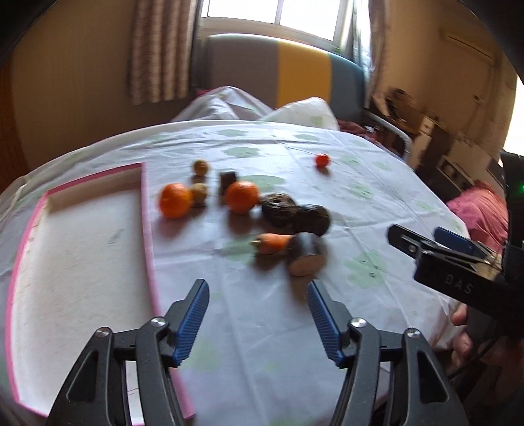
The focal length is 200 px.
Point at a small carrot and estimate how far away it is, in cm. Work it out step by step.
Position in the image: (266, 243)
Opposite edges: (271, 233), (271, 254)
Span in the image = 254 - 233 = 21 px
Actual span: about 2.0 cm
Depth = focal length * actual span / span in the image = 200 * 2.0 / 21 = 19.0 cm
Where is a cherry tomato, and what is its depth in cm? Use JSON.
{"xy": [323, 159], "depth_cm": 33.7}
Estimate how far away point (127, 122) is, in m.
0.873
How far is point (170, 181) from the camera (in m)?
0.268
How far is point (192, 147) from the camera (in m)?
0.342
